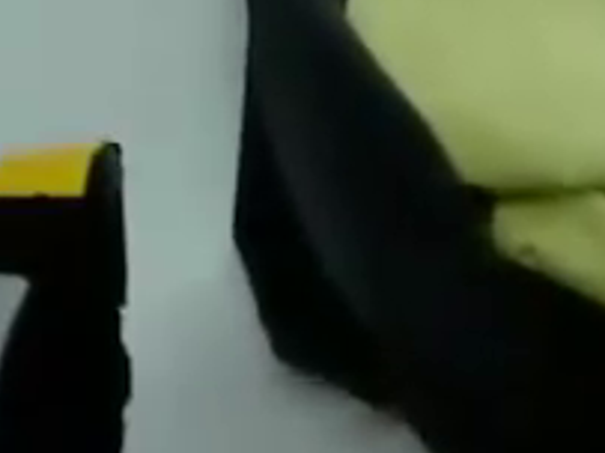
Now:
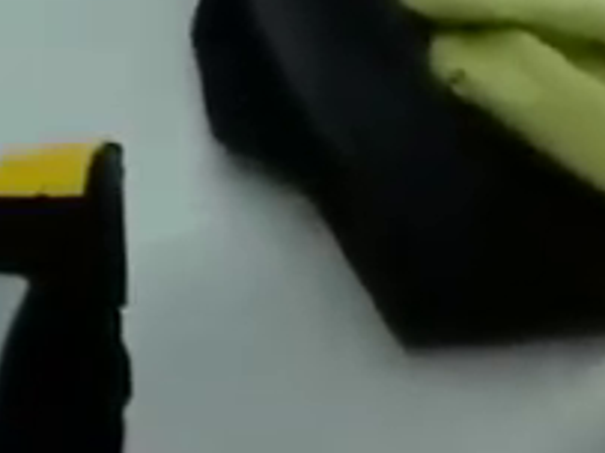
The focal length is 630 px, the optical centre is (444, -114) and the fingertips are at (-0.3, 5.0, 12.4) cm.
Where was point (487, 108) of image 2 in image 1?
[559, 279]
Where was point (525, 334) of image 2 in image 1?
out of view
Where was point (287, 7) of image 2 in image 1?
[329, 192]
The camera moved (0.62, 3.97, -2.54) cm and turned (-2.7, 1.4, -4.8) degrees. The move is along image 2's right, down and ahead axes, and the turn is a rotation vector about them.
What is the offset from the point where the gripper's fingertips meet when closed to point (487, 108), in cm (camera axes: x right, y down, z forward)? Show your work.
In image 1: (559, 279)
Lens distortion: too large to triangulate
Depth ≈ 18.7 cm
Right of the camera ≈ 1.3 cm
Down from the camera ≈ 6.9 cm
Offset = (right, down, depth) − fingertips = (1.3, 6.9, 18.7) − (-0.3, 5.0, 12.4) = (1.6, 1.9, 6.3) cm
Is that point where the fingertips would close? no
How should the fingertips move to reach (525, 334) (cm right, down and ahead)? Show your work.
In image 1: out of view, so can't triangulate
Depth ≈ 14.3 cm
Right of the camera ≈ 2.3 cm
Down from the camera ≈ 12.6 cm
Offset = (right, down, depth) − fingertips = (2.3, 12.6, 14.3) − (-0.3, 5.0, 12.4) = (2.6, 7.6, 1.9) cm
Is that point where the fingertips would close? no
